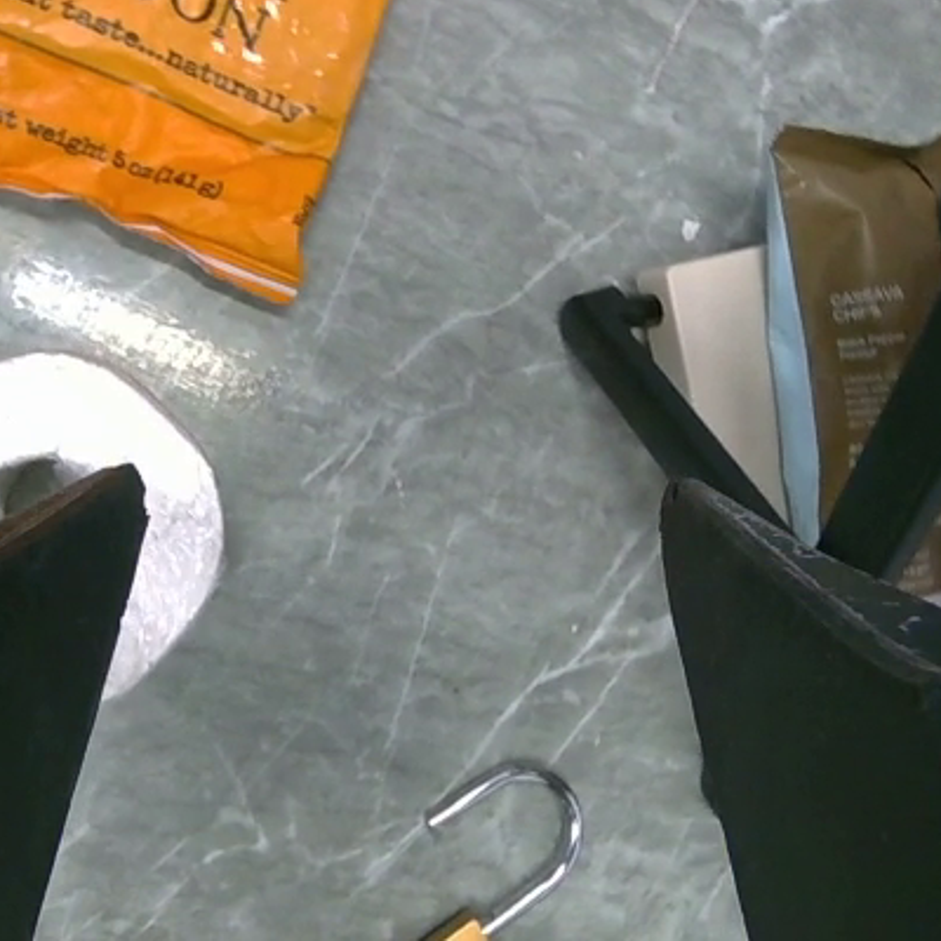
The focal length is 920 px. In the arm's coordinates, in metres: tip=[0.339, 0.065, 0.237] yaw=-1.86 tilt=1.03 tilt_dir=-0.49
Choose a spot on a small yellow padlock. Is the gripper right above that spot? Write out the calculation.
Small yellow padlock: pixel (546, 871)
Where the gripper would land: (243, 487)
Gap right in the image ≈ 0.132 m
Gap up in the image ≈ -0.161 m
Image right, in the arm's axes = (cos(yaw), sin(yaw)) = (cos(-1.86), sin(-1.86)) = (-0.285, -0.958)
Image up, in the arm's axes = (-sin(yaw), cos(yaw)) = (0.958, -0.285)
Move = gap right × image right + gap up × image up = 0.132 × (-0.285, -0.958) + (-0.161) × (0.958, -0.285) = (-0.192, -0.081) m
Target = tip + move = (0.339, 0.065) + (-0.192, -0.081) = (0.147, -0.016) m
Distance to move = √((-0.192)² + (-0.081)²) = 0.208 m
Lined up (within 0.02 m)? 0.208 ≥ 0.02, so no
